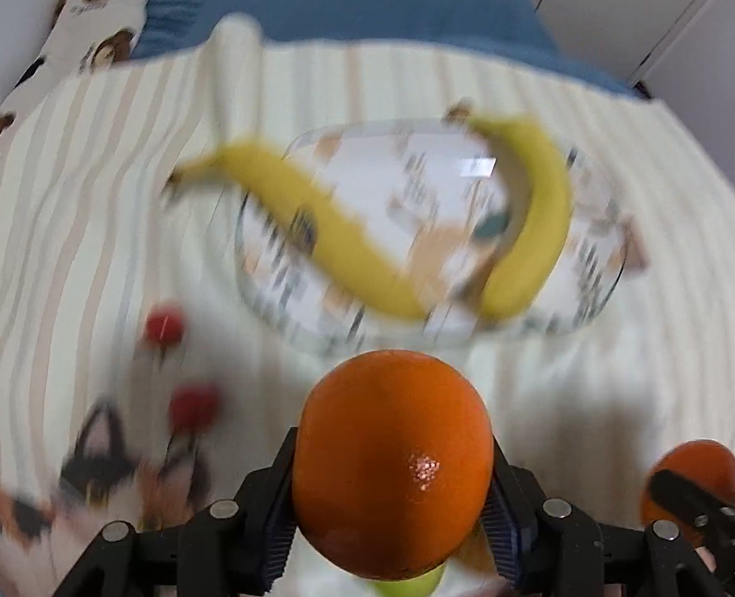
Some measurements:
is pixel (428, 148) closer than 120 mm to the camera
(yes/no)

no

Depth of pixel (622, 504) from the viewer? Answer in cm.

19.6 cm

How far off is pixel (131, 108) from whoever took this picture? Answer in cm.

27.2 cm

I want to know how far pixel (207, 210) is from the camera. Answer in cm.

24.3 cm

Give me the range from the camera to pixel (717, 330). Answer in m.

0.223 m

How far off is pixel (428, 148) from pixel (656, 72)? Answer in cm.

225.7 cm

